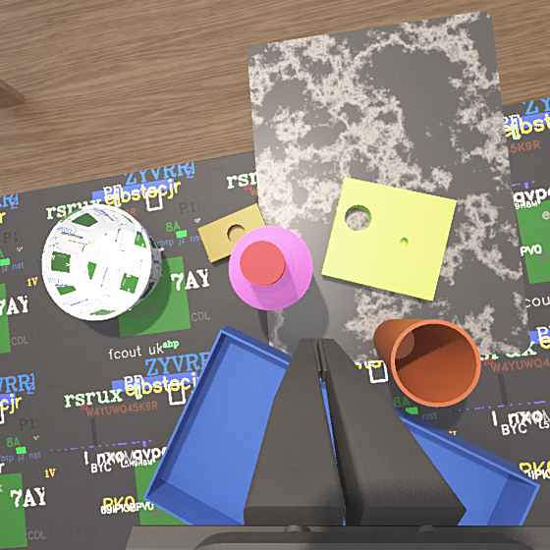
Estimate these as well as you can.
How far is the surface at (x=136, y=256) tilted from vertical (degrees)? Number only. 90
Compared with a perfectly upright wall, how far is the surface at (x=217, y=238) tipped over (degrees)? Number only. 90
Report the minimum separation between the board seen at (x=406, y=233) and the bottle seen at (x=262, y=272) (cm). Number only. 1.2
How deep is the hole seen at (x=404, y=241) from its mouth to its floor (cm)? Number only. 1.0
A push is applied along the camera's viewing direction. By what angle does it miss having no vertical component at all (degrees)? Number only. 84
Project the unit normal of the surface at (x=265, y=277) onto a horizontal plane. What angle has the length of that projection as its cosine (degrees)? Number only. 90
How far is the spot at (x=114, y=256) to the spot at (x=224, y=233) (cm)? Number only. 14.0
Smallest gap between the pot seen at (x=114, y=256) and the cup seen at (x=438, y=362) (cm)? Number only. 24.0
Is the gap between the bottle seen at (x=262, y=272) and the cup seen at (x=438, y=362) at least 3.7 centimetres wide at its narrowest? Yes
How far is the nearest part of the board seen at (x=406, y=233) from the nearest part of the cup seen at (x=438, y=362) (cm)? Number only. 2.7
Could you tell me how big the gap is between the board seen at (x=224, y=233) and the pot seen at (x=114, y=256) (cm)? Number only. 5.1
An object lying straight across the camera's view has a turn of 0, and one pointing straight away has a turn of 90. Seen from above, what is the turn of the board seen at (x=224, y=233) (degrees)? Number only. 22
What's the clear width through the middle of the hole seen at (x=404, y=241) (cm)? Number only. 0.9
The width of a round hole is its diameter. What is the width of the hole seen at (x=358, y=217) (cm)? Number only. 3.0
